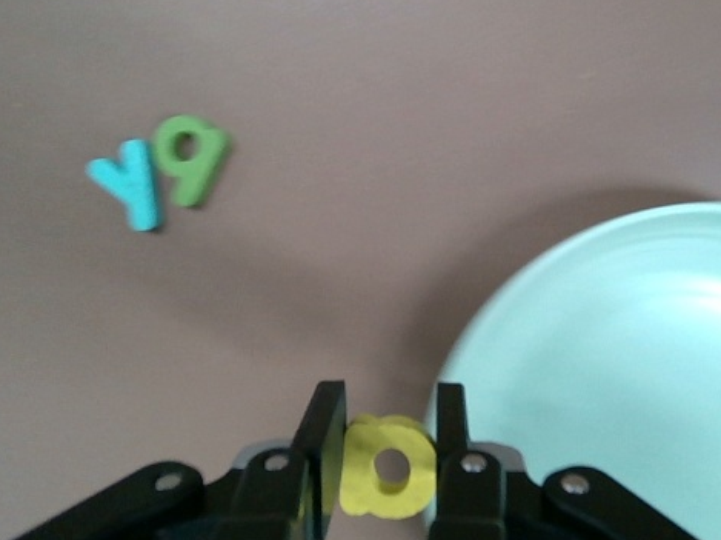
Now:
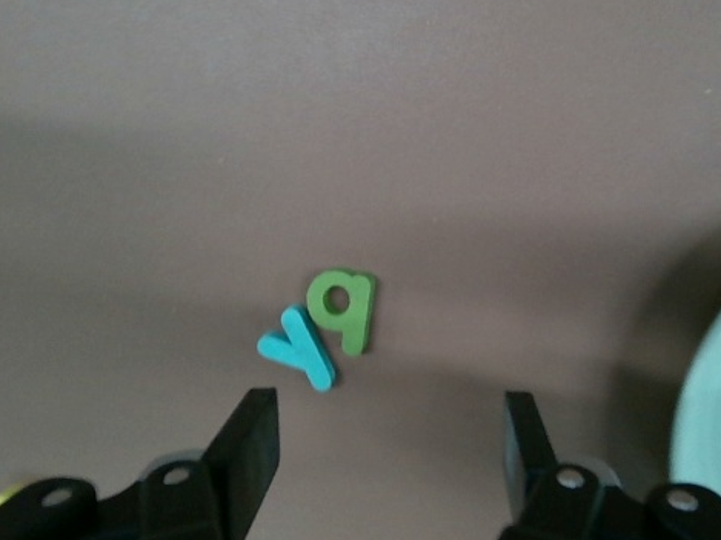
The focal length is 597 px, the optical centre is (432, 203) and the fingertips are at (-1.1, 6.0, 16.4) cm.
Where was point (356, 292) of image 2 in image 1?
[207, 145]
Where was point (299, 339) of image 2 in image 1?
[134, 172]
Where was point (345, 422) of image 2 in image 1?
[151, 269]
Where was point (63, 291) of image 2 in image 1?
out of view
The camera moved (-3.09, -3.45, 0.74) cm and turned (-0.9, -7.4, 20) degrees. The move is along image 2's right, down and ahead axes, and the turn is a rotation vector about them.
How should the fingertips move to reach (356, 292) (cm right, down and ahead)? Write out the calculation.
Match in image 1: (207, 145)
Lens distortion: small
With the camera's turn undone = (207, 145) rotated by (0.9, 7.4, -20) degrees = (282, 203)
Shift in y = 203 - 292 = -89 px
Pixels from centre = 203 - 203 = 0 px
Depth = (focal length * move down - pixels from centre * move ahead) / shift = (597 * (-3.45) - 0 * 0.74) / (-89) = (-2059.65 - 0) / (-89) = -2059.65 / (-89) = 23.1 cm
Right of the camera = (x - centre x) * depth / focal length = (356 - 432) * 23.1 / 597 = -2.9 cm
Down from the camera = (y - centre y) * depth / focal length = (292 - 203) * 23.1 / 597 = 3.4 cm
Offset = (right, down, depth) - fingertips = (-2.9, 3.4, 23.1) - (-1.1, 6.0, 16.4) = (-1.8, -2.6, 6.7) cm
Between the fingers? no
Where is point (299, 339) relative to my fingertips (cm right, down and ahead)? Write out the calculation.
Match in image 1: (134, 172)
Lens distortion: small
With the camera's turn undone = (134, 172) rotated by (0.9, 7.4, -20) degrees = (229, 250)
Shift in y = 250 - 339 = -89 px
Pixels from centre = 250 - 203 = 47 px
Depth = (focal length * move down - pixels from centre * move ahead) / shift = (597 * (-3.45) - 47 * 0.74) / (-89) = (-2059.65 - 34.78) / (-89) = -2094.43 / (-89) = 23.5 cm
Right of the camera = (x - centre x) * depth / focal length = (299 - 432) * 23.5 / 597 = -5.2 cm
Down from the camera = (y - centre y) * depth / focal length = (339 - 203) * 23.5 / 597 = 5.4 cm
Offset = (right, down, depth) - fingertips = (-5.2, 5.4, 23.5) - (-1.1, 6.0, 16.4) = (-4.1, -0.6, 7.1) cm
Between the fingers? no
